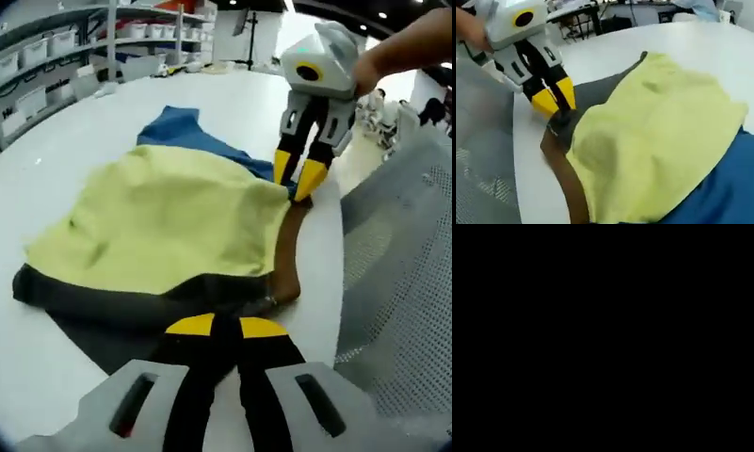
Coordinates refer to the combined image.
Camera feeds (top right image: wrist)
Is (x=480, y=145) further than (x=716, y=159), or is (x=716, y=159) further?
(x=480, y=145)

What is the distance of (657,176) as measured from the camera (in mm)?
120

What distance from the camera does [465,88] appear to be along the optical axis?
235mm

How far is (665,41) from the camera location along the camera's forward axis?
43.8 centimetres

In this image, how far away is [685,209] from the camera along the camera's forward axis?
104 mm

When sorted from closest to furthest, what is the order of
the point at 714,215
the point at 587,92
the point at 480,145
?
the point at 714,215
the point at 480,145
the point at 587,92

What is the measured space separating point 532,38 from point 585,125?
14.7cm

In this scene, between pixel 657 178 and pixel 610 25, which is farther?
pixel 610 25

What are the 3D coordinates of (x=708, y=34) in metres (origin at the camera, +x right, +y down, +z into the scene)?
(0.362, -0.299, 0.498)

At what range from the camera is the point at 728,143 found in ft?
0.41

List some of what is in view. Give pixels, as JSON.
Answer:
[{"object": "garment", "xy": [658, 133]}, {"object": "person", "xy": [699, 1]}]

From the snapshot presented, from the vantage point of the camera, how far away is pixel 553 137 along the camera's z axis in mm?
191

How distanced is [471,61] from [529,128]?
248 mm

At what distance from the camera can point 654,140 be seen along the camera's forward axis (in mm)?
137

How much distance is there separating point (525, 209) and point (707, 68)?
363mm

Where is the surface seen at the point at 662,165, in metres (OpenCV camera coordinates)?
(0.044, 0.040, 0.123)

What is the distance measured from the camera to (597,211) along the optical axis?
4.50 inches

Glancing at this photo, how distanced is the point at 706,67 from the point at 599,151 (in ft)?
0.92
